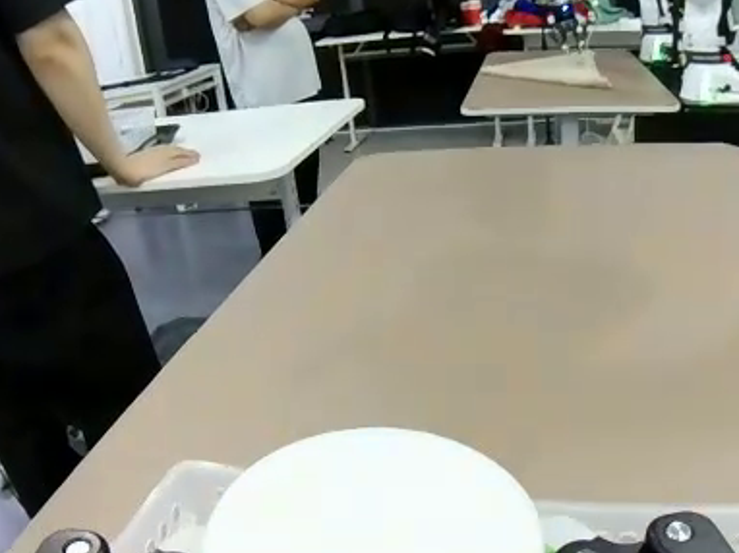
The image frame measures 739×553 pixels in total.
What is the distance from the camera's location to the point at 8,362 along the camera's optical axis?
1.034 m

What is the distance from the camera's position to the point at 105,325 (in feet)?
3.673

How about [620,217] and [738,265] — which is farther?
[620,217]

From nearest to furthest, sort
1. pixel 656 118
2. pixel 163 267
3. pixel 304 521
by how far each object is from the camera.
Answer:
pixel 304 521 < pixel 656 118 < pixel 163 267

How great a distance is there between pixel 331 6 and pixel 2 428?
171.75 inches

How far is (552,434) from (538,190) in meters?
0.476

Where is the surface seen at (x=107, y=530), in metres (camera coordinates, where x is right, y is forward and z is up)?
(-0.153, 0.369, -0.147)

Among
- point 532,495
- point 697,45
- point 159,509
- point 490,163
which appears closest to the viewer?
point 159,509

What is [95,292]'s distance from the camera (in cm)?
110.1

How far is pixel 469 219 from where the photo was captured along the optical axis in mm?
769

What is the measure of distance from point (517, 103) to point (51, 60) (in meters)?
1.262

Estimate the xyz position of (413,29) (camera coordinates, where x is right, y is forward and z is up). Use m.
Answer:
(0.266, 4.150, 1.528)

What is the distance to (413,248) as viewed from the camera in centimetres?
71.0

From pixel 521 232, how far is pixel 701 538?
62.0 cm

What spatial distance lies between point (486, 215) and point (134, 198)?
2.292ft

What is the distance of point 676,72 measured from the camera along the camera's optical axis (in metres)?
2.071

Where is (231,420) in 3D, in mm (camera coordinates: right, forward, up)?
(-95, 466, -98)

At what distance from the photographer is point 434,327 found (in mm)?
550

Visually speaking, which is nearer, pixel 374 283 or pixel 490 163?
pixel 374 283

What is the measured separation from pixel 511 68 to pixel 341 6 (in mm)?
2961

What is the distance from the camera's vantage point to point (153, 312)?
106.39 inches

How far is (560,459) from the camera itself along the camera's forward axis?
0.386 metres

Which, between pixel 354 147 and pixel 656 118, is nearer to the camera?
pixel 656 118
